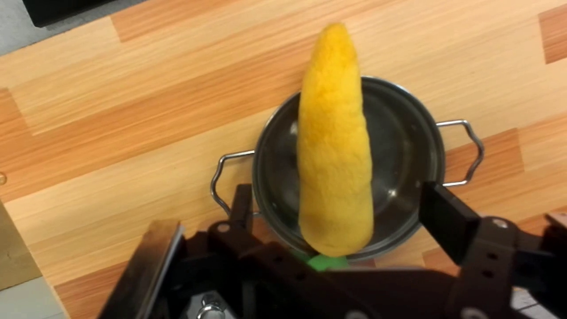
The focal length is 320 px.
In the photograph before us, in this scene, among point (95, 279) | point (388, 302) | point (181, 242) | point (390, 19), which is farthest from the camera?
point (95, 279)

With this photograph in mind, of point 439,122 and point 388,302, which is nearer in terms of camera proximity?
point 388,302

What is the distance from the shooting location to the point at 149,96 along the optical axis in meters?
0.199

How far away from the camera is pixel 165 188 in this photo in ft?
0.695

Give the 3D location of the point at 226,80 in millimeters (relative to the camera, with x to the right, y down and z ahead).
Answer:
(-35, -49, 199)

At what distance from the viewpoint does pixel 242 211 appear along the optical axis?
130mm

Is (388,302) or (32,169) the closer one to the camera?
(388,302)

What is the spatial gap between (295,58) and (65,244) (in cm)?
19.4

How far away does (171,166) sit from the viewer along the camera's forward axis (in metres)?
0.209

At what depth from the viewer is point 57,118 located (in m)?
0.200

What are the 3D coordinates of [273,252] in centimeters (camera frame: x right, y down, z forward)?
(-0.3, 2.6, 9.2)

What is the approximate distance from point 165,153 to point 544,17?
24.7 cm

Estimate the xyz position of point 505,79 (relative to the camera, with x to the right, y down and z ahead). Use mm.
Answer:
(138, -51, 204)

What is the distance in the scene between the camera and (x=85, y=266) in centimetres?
22.1

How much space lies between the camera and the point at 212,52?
0.639ft

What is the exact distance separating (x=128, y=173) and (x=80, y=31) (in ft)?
0.288

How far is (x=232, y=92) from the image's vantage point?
0.657 feet

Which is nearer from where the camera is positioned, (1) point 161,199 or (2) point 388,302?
(2) point 388,302

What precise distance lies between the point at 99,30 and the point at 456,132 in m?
0.227

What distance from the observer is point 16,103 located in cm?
19.7

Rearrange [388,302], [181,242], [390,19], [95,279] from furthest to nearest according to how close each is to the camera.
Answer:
[95,279], [390,19], [181,242], [388,302]

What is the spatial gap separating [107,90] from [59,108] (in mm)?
32

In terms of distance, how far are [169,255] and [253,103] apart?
0.125 metres
